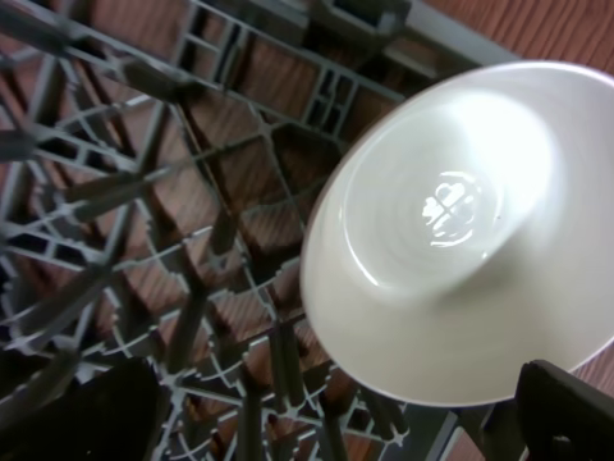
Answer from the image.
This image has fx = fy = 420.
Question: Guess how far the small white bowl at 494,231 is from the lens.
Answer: The camera is 17.2cm from the small white bowl at 494,231.

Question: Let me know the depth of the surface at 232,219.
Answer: Depth: 24.4cm.

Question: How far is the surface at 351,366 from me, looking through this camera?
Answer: 14.4cm from the camera.

